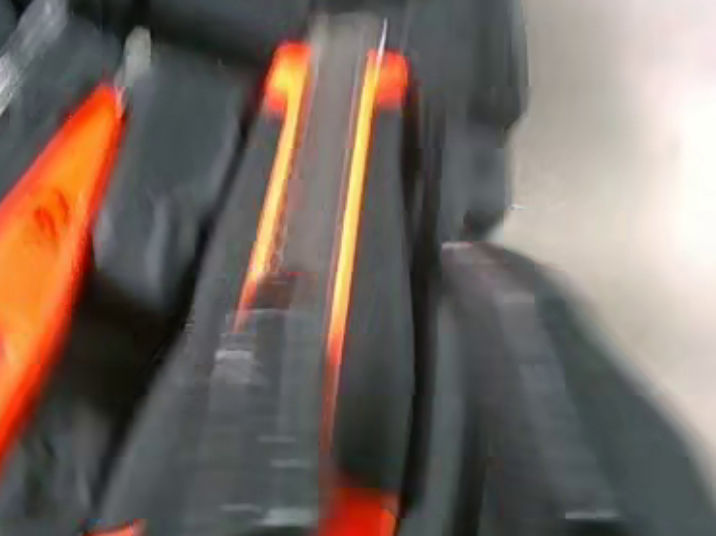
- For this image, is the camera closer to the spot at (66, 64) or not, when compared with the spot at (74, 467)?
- no
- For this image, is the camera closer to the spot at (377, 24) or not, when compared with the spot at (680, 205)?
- yes
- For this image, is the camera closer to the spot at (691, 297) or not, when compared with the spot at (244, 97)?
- no
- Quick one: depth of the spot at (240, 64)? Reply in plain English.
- Looks like 158 mm.
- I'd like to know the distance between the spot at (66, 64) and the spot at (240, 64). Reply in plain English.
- About 40 mm, straight-line.
